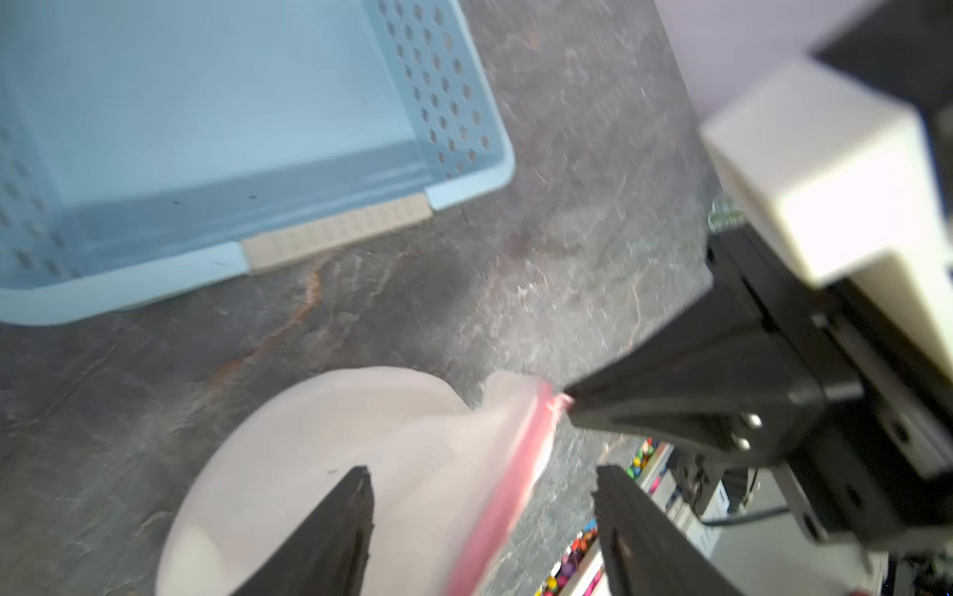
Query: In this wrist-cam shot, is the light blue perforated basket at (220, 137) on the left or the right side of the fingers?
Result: For the light blue perforated basket at (220, 137), it's left.
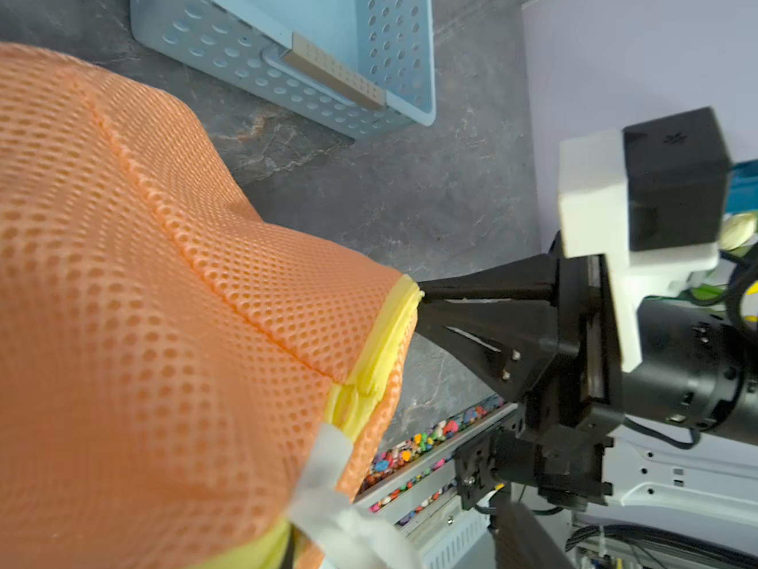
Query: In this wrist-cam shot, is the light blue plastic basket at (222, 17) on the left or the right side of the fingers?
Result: For the light blue plastic basket at (222, 17), it's left.
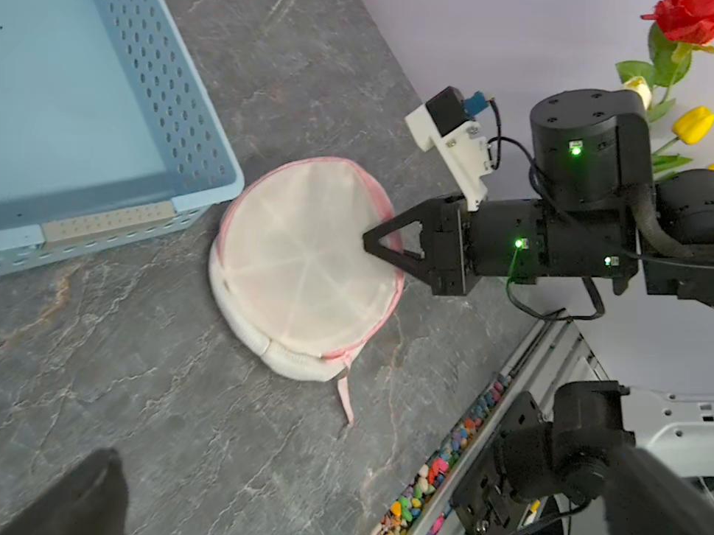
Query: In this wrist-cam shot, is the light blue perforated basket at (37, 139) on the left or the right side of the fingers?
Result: For the light blue perforated basket at (37, 139), it's left.
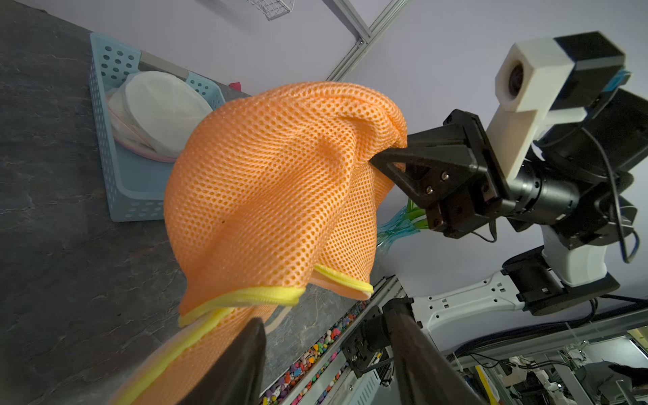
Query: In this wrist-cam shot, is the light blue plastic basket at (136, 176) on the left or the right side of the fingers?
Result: For the light blue plastic basket at (136, 176), it's left.
